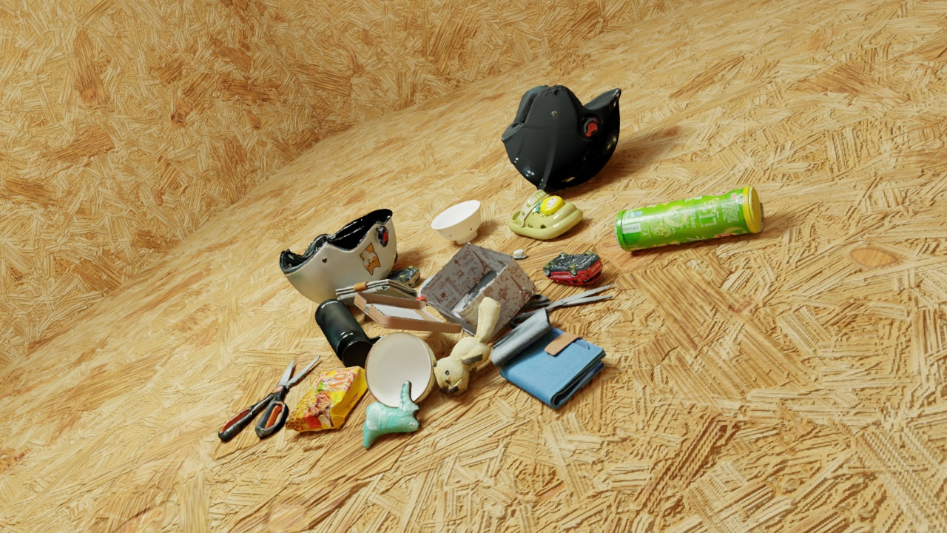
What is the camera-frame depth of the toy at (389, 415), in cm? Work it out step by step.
Edges: (362, 429), (418, 408)
Real size parallel to the image plane: about 8.6 cm
Size in pixels = sqrt((418 - 362)^2 + (429 - 408)^2) = 60 px
Focal length: about 680 px
Depth = focal length * real size / size in pixels = 680 * 8.6 / 60 = 97.5 cm
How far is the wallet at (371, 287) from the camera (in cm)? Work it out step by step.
Edges: (336, 295), (415, 289)
Real size parallel to the image plane: about 15.8 cm
Size in pixels = sqrt((415 - 336)^2 + (295 - 289)^2) = 79 px
Depth = focal length * real size / size in pixels = 680 * 15.8 / 79 = 136.0 cm
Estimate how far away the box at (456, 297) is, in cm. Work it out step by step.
Edges: (379, 324), (517, 261)
Real size parallel to the image plane: about 24.9 cm
Size in pixels = sqrt((517 - 379)^2 + (324 - 261)^2) = 152 px
Depth = focal length * real size / size in pixels = 680 * 24.9 / 152 = 111.4 cm
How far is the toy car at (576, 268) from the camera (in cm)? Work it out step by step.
Edges: (542, 269), (602, 265)
Real size parallel to the image plane: about 10.0 cm
Size in pixels = sqrt((602 - 542)^2 + (269 - 265)^2) = 60 px
Depth = focal length * real size / size in pixels = 680 * 10.0 / 60 = 113.3 cm
